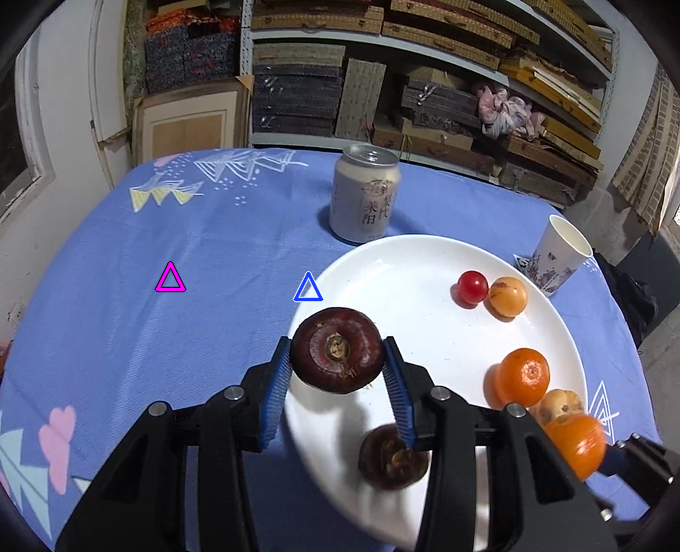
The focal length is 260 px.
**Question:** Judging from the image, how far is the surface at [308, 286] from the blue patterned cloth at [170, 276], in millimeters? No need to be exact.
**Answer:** ~132 mm

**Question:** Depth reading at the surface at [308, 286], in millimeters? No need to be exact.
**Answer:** ~222 mm

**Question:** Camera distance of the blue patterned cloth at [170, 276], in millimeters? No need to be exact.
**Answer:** ~210 mm

